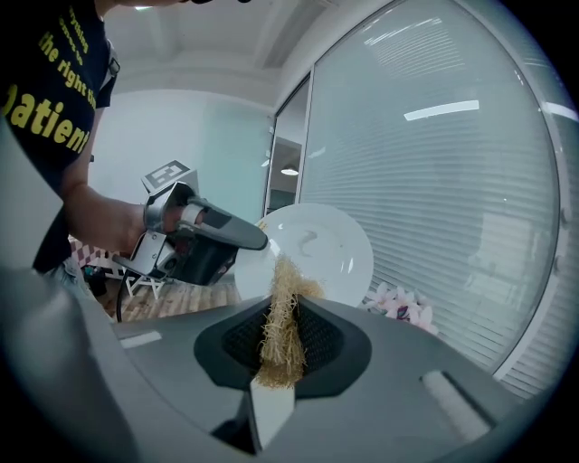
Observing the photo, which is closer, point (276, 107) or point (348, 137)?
point (348, 137)

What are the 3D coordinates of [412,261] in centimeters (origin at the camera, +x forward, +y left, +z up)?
(31.5, -36.5, -9.8)

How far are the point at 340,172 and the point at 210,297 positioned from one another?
1729 millimetres

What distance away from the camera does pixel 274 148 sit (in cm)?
164.6

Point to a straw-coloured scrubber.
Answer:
[280,320]

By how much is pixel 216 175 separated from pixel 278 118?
1.11m

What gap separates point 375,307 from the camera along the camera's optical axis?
205 mm

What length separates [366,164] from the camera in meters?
0.46

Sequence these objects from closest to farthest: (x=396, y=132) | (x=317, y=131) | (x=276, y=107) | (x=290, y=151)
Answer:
(x=396, y=132) < (x=317, y=131) < (x=276, y=107) < (x=290, y=151)

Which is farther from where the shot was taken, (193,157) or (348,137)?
(193,157)

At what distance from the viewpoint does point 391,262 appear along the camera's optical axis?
377 millimetres

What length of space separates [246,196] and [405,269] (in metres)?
1.63

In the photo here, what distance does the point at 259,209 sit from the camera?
5.619 ft

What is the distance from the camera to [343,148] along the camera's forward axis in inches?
22.17

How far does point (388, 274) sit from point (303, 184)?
0.69m

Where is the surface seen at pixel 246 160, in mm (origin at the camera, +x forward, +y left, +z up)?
(1510, 513, 823)

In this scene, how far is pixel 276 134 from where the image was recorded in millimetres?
1595

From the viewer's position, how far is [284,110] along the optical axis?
138.7 cm
